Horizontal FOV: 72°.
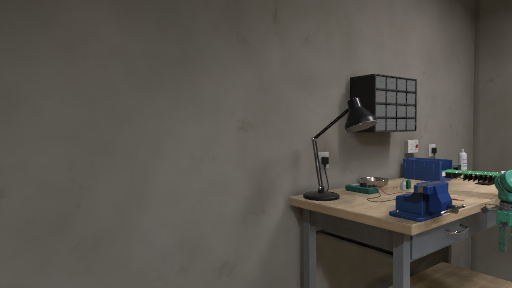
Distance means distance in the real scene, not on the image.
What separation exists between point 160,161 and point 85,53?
43.9 cm

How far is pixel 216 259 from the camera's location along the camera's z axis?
4.746 feet

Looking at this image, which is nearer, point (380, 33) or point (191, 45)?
point (191, 45)

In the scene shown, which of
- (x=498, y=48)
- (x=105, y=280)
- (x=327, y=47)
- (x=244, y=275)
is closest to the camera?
(x=105, y=280)

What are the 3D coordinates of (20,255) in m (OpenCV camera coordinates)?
(-0.702, 0.332, 1.044)

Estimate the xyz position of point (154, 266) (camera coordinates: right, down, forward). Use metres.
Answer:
(-0.374, 0.451, 1.290)

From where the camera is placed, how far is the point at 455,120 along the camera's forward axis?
2.657 meters

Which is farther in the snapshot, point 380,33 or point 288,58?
point 380,33

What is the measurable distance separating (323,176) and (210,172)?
26.20 inches

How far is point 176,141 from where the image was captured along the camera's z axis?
1.327m

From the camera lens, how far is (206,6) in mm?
1385

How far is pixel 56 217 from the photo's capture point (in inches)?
43.20

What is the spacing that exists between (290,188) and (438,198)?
2.192ft

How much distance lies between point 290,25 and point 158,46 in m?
0.669

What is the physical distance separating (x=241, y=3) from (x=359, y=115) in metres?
0.681

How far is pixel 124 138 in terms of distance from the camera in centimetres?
121.3

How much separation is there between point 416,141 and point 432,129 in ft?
0.902

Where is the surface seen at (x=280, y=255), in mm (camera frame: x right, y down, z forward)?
(116, 526, 1654)

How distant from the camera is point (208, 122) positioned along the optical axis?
55.34 inches

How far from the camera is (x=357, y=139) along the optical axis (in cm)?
196.8

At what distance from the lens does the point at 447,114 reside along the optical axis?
2580mm

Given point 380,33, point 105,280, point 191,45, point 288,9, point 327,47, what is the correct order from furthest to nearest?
point 380,33, point 327,47, point 288,9, point 191,45, point 105,280

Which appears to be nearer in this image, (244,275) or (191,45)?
(191,45)
